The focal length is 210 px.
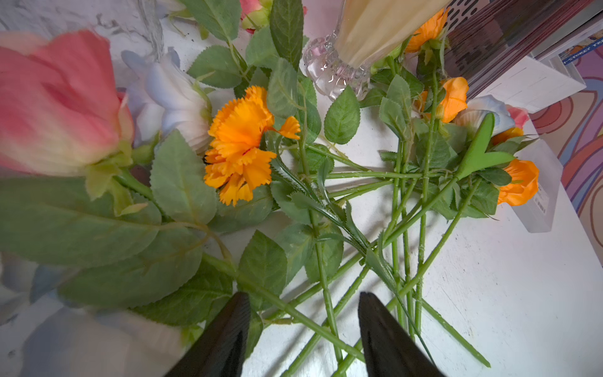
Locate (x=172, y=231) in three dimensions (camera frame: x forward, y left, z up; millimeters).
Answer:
(110, 68, -23)

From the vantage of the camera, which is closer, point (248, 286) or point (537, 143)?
point (248, 286)

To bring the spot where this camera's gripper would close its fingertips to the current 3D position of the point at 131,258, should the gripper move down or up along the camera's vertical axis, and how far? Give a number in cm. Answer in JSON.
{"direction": "up", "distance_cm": 1.8}

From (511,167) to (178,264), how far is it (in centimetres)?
41.3

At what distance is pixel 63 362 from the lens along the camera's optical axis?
79mm

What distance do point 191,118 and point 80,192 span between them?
6.5 cm

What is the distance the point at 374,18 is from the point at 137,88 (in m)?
0.188

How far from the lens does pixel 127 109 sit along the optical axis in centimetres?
10.4

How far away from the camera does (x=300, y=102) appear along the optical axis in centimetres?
19.1

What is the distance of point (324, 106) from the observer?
0.813ft

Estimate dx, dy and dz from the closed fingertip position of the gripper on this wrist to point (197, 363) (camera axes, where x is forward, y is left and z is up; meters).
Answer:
(-0.037, 0.029, 0.004)

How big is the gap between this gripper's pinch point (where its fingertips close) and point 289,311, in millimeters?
55

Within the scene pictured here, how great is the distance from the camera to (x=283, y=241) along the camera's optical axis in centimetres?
15.3

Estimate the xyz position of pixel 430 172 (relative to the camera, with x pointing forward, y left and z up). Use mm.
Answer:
(259, -158, 16)

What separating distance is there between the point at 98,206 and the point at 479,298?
0.368 meters

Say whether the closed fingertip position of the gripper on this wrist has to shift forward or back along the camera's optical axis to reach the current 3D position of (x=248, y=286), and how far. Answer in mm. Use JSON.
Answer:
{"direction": "forward", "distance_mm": 37}

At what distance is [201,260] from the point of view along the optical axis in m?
0.127

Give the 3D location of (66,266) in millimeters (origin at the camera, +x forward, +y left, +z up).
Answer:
(84, 95, -30)

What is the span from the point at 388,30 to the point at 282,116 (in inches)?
5.04

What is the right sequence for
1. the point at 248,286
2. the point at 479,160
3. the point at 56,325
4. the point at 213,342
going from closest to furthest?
the point at 213,342 → the point at 56,325 → the point at 248,286 → the point at 479,160

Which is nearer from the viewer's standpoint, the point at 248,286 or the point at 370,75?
the point at 248,286

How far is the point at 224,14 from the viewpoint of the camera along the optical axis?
15.6 cm

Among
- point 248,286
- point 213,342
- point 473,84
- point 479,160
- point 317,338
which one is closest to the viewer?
point 213,342

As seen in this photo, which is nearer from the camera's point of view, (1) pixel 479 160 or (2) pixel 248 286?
(2) pixel 248 286

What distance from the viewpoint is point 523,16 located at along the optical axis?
0.247m

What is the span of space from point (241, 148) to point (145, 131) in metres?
0.053

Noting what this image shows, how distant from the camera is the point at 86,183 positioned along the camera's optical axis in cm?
9.4
